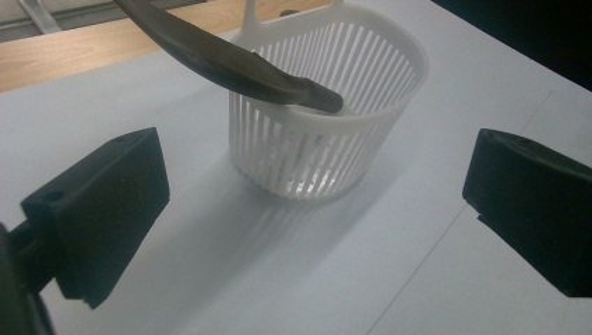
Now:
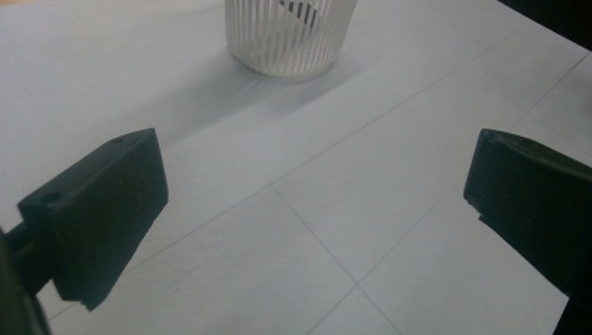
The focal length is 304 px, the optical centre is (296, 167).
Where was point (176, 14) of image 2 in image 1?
[161, 106]
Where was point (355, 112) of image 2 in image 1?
[403, 242]
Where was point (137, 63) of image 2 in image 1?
hidden
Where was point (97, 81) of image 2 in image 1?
hidden
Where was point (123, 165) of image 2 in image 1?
on the gripper
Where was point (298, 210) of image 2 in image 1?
out of view
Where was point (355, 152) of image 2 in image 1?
[415, 315]
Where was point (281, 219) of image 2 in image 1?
out of view
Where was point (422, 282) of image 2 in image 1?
out of view
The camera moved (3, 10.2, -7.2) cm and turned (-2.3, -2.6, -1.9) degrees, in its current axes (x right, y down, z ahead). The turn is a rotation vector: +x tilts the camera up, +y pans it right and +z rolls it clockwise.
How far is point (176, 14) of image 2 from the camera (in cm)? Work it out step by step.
Same point in image 1: (161, 106)
Lens distortion: small
Without the rotation = (161, 106) rotated by (2.3, 2.6, 1.9) degrees = (178, 90)
Parallax in y = 90 - 14 = 76 px
Pixels from centre = 90 - 167 = -77 px
Depth = (focal length * move down - pixels from centre * move ahead) / parallax = (304 * 10.2 - (-77) * (-7.2)) / 76 = (3100.8 - 554.4) / 76 = 2546.4 / 76 = 33.5 cm
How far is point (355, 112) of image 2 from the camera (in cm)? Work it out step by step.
Same point in image 1: (403, 242)
Lens distortion: small
Without the rotation = (403, 242) rotated by (2.3, 2.6, 1.9) degrees = (415, 234)
Parallax in y = 234 - 112 = 122 px
Pixels from centre = 234 - 167 = 67 px
Depth = (focal length * move down - pixels from centre * move ahead) / parallax = (304 * 10.2 - 67 * (-7.2)) / 122 = (3100.8 - (-482.4)) / 122 = 3583.2 / 122 = 29.4 cm
